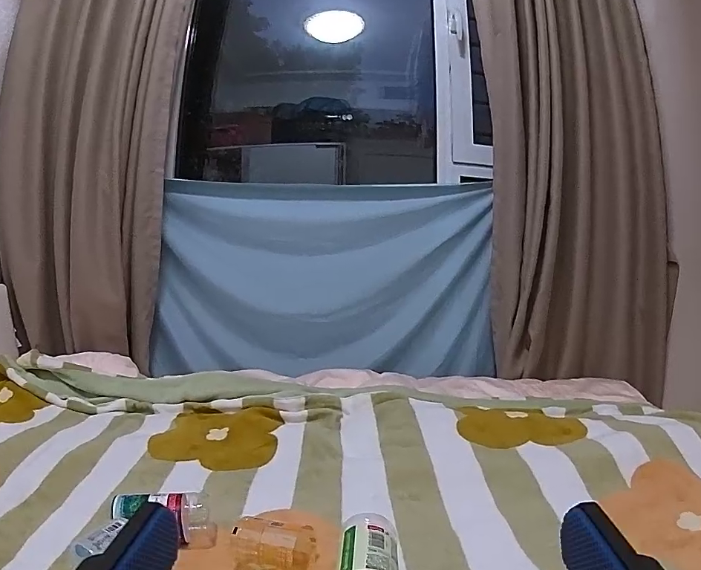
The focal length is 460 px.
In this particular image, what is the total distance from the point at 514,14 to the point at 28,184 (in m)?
1.551

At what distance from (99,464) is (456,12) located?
165.1 cm

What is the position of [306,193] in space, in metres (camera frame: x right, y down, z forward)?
(-0.135, -0.283, 1.384)

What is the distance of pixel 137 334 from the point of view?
49.48 inches

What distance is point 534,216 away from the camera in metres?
1.194

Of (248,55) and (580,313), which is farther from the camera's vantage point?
(248,55)

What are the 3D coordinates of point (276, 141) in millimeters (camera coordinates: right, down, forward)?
(-240, -477, 1440)

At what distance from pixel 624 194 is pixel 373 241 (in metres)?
0.798

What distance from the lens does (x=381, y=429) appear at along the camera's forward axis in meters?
0.781

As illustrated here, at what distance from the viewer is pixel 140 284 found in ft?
4.064

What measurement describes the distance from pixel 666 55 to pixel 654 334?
3.016 ft

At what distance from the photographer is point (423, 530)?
0.497 meters

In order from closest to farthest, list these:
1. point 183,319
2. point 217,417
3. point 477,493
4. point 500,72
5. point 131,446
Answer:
point 477,493, point 131,446, point 217,417, point 500,72, point 183,319

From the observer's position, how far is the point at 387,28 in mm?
1429

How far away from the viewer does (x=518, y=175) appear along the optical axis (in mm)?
1215

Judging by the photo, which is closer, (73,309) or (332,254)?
(73,309)

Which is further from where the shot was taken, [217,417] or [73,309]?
[73,309]

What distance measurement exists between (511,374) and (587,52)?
42.73 inches

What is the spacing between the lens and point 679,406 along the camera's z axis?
1050 mm

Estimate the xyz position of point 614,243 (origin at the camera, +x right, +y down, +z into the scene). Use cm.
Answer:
(79.9, -16.2, 123.6)

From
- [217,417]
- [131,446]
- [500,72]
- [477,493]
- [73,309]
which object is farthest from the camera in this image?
[500,72]

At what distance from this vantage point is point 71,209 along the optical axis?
3.684 feet

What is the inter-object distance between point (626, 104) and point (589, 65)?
170mm
